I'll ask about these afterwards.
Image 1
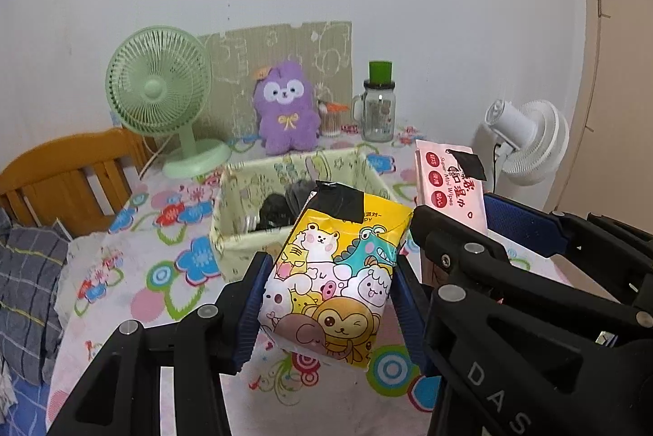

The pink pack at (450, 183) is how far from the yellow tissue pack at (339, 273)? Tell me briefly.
Roughly 7.3 cm in a straight line.
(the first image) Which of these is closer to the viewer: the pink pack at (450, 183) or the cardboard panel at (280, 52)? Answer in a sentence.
It looks like the pink pack is nearer.
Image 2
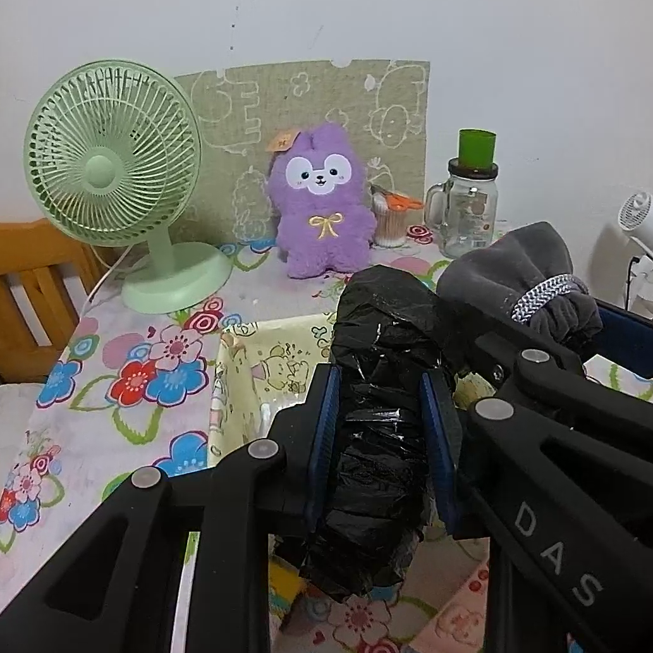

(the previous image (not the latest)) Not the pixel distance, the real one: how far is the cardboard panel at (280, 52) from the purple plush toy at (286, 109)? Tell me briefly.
About 16.7 cm apart.
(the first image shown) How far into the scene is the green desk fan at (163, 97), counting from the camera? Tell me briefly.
About 40.8 cm.
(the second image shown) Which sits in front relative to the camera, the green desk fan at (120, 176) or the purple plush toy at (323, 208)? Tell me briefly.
The green desk fan, it seems.
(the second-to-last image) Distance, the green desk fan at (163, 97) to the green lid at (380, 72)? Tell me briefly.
About 44.1 cm, straight-line.
